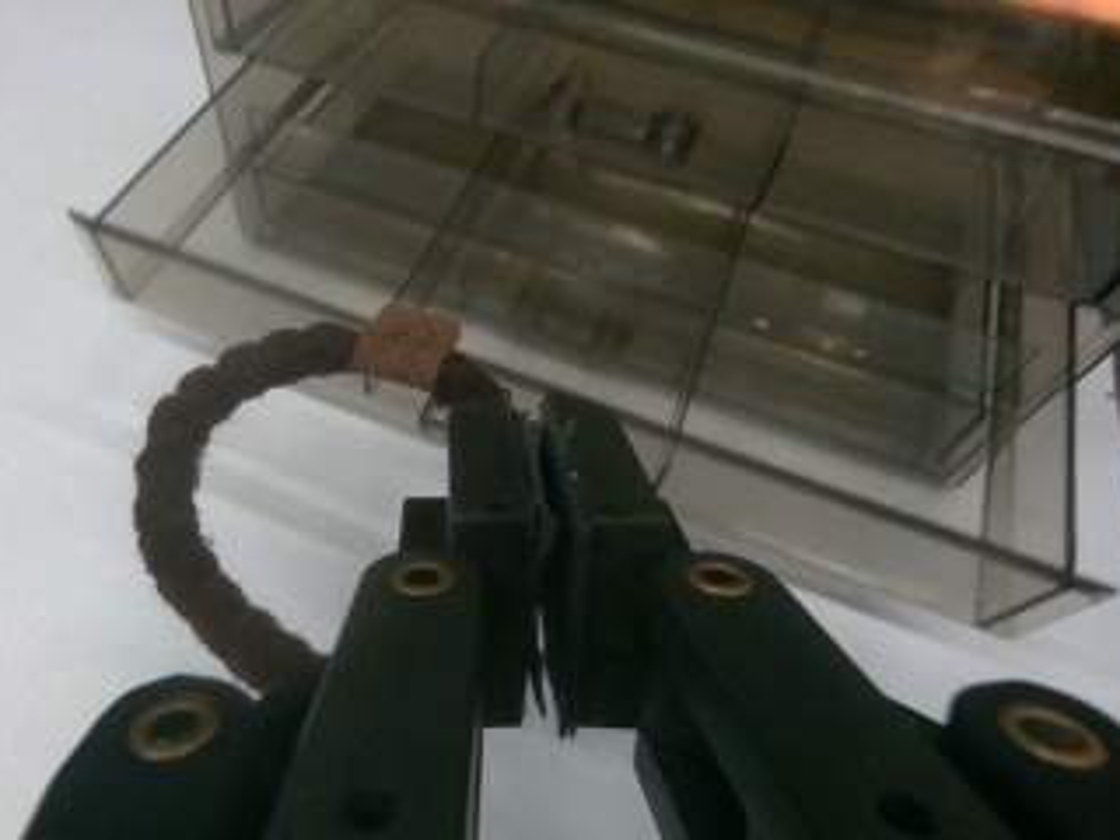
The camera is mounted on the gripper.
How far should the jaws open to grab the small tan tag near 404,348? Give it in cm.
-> 1.2 centimeters
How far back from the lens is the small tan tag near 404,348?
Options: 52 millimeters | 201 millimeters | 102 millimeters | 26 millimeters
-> 102 millimeters
